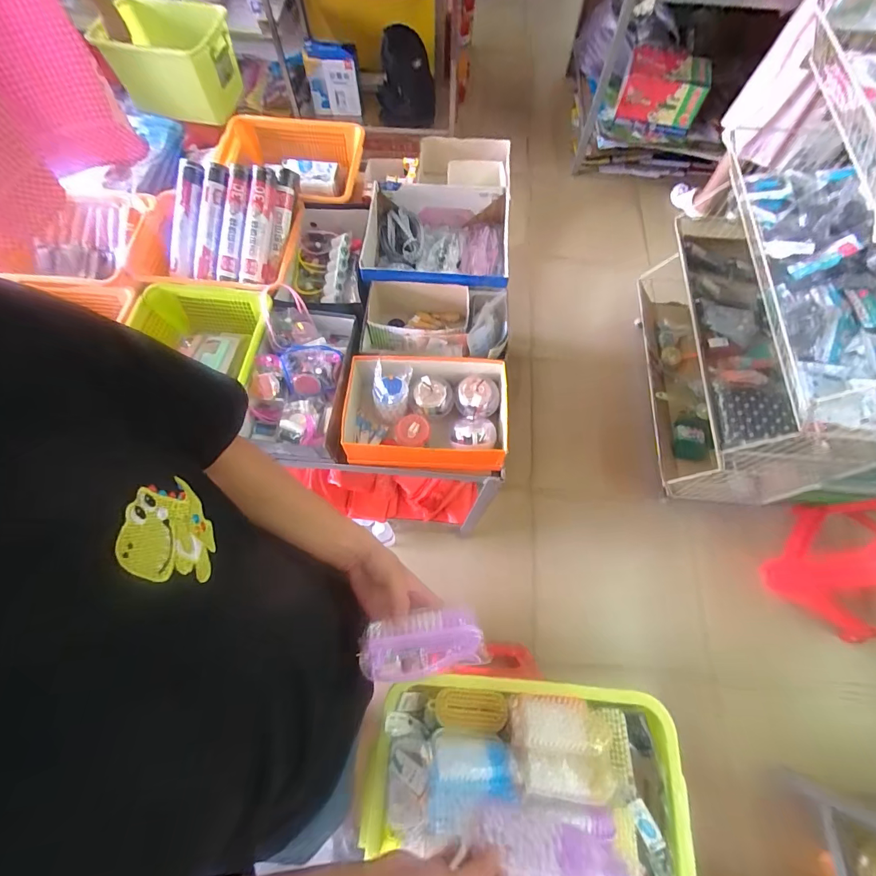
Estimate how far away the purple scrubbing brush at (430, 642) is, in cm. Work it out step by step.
Edges: (359, 659), (482, 631)
True size across the view ≈ 15.4 cm
Size in pixels = sqrt((482 - 359)^2 + (659 - 631)^2) = 126 px
Focal length ≈ 420 px
Depth = focal length * true size / size in pixels = 420 * 15.4 / 126 = 51.3 cm
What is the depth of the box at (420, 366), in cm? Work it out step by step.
Edges: (342, 414), (507, 414)
True size across the view ≈ 34.9 cm
Size in pixels = 507 - 342 = 165 px
Depth = focal length * true size / size in pixels = 420 * 34.9 / 165 = 88.8 cm
